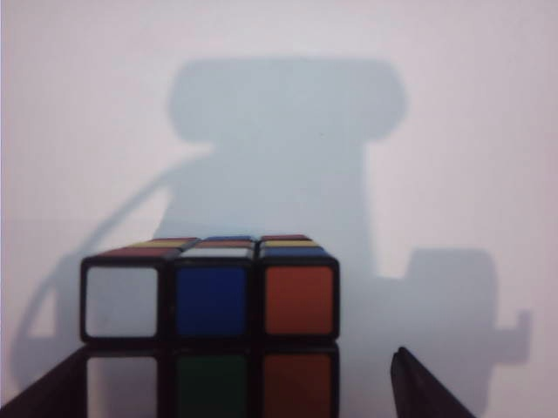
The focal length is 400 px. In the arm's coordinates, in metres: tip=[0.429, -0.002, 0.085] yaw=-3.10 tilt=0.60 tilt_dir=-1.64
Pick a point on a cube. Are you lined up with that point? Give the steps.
Cube: pixel (212, 322)
Where the gripper would land, going straight down: (246, 361)
Offset right in the image ≈ -0.008 m
Offset up in the image ≈ 0.011 m
Image right, in the arm's axes = (cos(yaw), sin(yaw)) = (cos(-3.10), sin(-3.10)) = (-0.999, -0.042)
Image up, in the arm's axes = (-sin(yaw), cos(yaw)) = (0.042, -0.999)
Move = offset right × image right + offset up × image up = -0.008 × (-0.999, -0.042) + 0.011 × (0.042, -0.999) = (0.008, -0.011) m
Goal = tip + move = (0.429, -0.002) + (0.008, -0.011) = (0.437, -0.013) m
Length of the move = √(0.008² + (-0.011)²) = 0.014 m
Lined up (within 0.02 m)? 0.014 < 0.02, so yes
